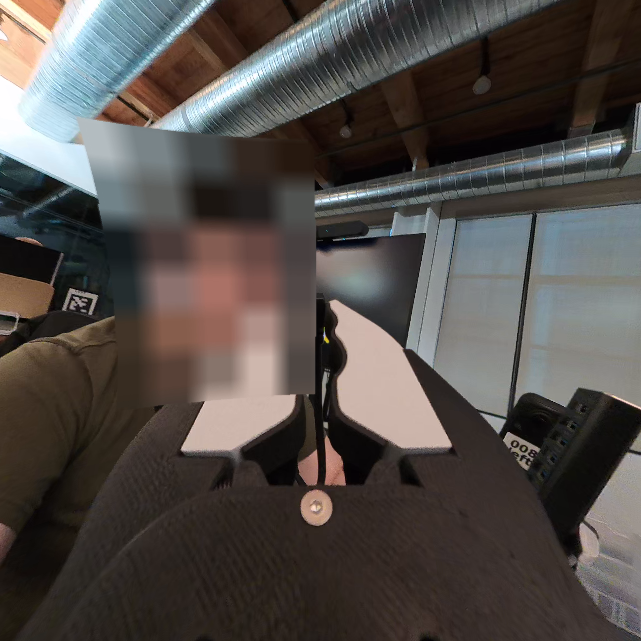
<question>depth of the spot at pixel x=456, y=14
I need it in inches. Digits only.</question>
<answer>50.4</answer>
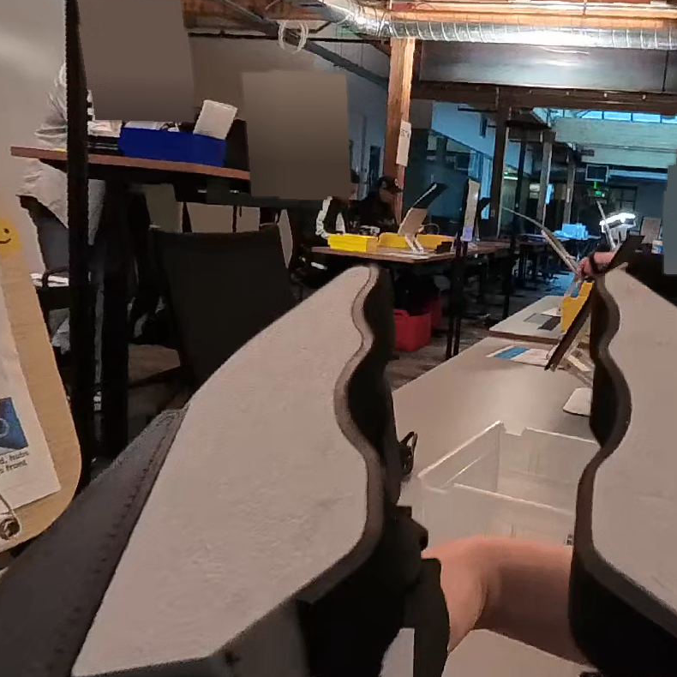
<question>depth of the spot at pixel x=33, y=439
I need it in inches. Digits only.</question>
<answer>18.7</answer>
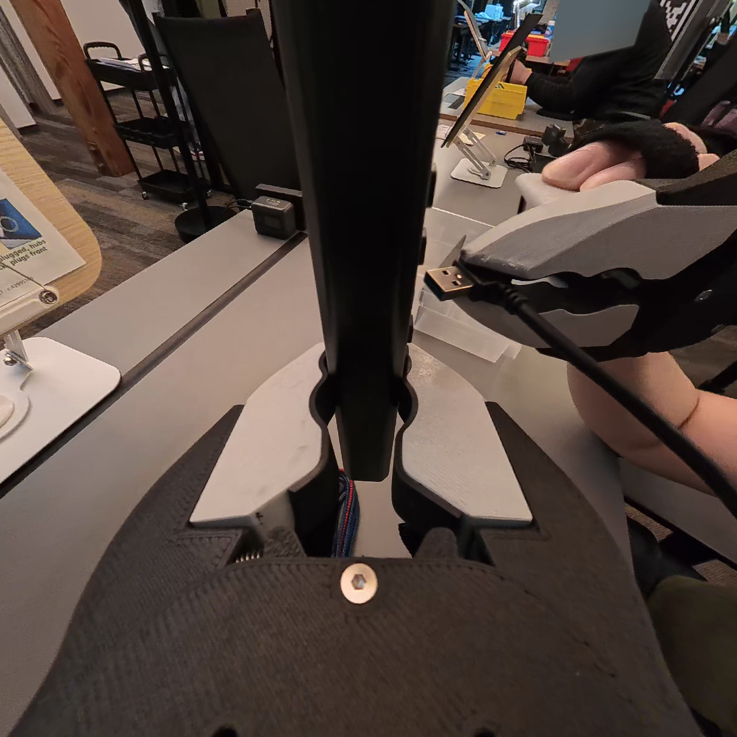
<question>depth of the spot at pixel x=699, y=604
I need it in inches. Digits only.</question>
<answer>13.1</answer>
